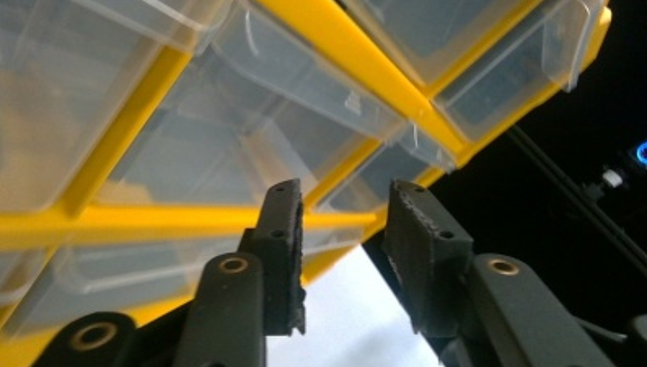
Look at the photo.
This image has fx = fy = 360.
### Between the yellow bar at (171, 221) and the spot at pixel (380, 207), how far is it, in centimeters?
19.8

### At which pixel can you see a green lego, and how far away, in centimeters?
can't see any green lego

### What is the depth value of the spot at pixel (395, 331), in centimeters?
43.6

